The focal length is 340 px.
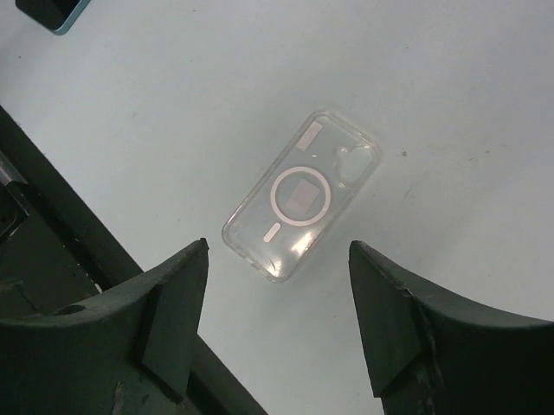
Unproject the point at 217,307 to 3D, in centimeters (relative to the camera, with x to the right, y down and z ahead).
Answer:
(-5.7, 8.8, 30.5)

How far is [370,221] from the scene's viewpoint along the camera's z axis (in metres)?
0.299

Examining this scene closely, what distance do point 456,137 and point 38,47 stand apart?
0.438 m

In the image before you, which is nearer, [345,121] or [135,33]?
[345,121]

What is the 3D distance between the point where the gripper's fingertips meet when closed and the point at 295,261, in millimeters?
156

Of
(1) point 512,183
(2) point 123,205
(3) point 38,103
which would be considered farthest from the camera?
(3) point 38,103

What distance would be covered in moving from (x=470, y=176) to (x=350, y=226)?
0.114m

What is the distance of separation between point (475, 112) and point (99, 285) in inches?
15.10

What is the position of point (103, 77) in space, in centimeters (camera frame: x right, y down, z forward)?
(-18.4, -13.8, 34.8)

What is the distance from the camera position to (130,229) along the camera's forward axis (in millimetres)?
324

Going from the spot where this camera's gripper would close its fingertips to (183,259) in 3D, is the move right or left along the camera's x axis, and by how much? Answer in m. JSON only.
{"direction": "left", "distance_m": 0.032}

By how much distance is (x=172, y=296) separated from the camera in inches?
3.98

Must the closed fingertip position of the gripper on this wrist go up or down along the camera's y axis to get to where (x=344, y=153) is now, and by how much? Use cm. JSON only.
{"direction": "up", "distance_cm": 6.8}

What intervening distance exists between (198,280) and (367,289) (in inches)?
2.51

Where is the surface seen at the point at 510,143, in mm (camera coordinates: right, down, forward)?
(202, -59, 295)

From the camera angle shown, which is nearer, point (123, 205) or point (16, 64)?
point (123, 205)

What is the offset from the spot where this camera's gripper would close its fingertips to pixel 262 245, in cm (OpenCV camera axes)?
(-1.5, 1.5, 15.8)

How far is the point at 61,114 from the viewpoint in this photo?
349 millimetres

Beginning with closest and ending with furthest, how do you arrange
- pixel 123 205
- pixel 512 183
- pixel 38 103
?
pixel 512 183
pixel 123 205
pixel 38 103

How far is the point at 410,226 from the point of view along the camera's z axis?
29.5cm

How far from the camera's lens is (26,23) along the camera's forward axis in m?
0.367

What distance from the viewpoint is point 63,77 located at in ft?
1.161

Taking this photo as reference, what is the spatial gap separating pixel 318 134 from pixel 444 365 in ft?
0.886

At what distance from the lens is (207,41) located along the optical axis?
34.0cm

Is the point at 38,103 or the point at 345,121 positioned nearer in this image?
the point at 345,121

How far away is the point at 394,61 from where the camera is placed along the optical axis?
316 mm

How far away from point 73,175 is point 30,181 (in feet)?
0.184
